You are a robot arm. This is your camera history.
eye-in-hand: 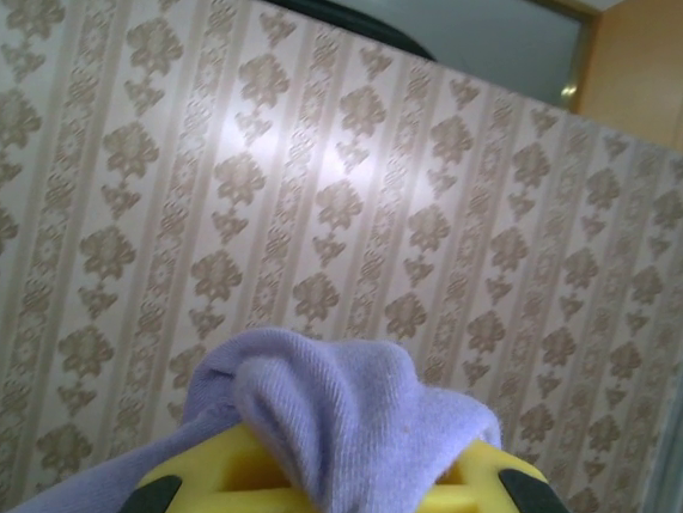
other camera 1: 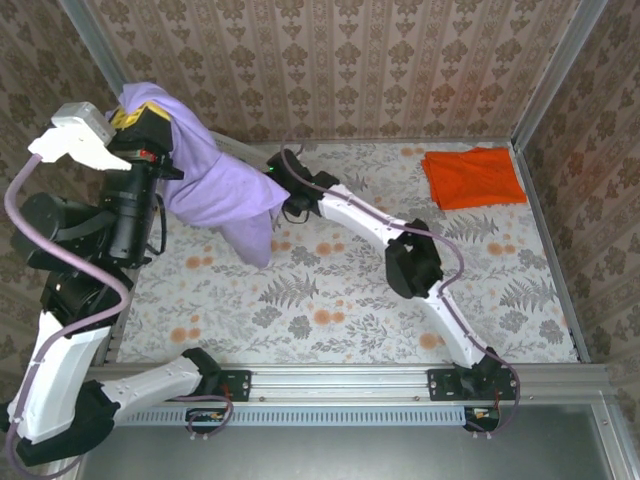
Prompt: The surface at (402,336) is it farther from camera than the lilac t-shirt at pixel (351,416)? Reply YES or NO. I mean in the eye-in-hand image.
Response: YES.

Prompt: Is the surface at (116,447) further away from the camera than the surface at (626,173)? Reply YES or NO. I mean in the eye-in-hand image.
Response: NO.

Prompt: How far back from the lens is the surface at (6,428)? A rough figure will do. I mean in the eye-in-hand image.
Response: 0.59 metres.

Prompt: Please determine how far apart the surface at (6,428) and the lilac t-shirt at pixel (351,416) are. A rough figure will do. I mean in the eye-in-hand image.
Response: 0.70 metres.

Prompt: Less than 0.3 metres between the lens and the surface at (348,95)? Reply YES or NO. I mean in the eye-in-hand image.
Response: NO.

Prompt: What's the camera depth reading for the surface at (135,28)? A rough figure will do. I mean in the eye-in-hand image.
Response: 0.57 metres.

